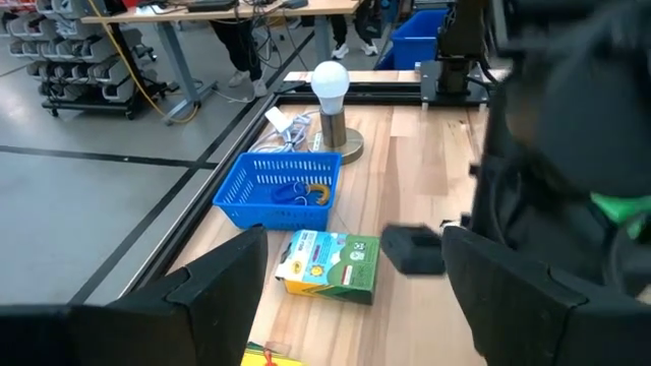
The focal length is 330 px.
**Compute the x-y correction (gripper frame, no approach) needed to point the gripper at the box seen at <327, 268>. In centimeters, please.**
The in-plane displacement from the gripper axis to the box seen at <327, 268> amounts to 1.2 centimeters to the left and 15.0 centimeters down.

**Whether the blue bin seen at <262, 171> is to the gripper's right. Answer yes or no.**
no

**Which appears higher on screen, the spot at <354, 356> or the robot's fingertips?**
The robot's fingertips are higher in the image.

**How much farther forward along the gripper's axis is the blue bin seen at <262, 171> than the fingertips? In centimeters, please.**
Estimated 38.4 centimeters.

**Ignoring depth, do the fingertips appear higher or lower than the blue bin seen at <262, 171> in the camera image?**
In the camera image, the fingertips appear lower than the blue bin seen at <262, 171>.

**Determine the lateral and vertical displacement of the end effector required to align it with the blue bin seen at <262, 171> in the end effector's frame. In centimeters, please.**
Move 11.1 centimeters to the left and 9.5 centimeters down.

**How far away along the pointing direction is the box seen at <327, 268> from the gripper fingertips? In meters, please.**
0.208 meters or so.

